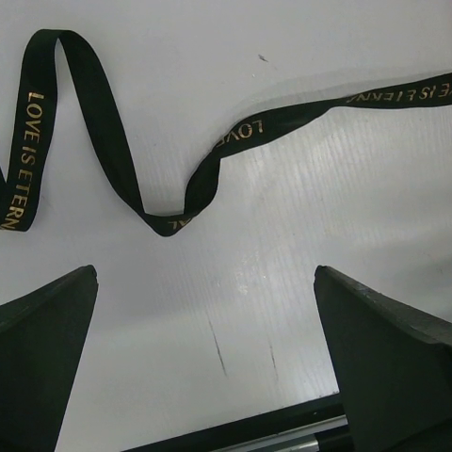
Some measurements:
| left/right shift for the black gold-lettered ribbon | 13 centimetres left |
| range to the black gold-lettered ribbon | 24 centimetres |
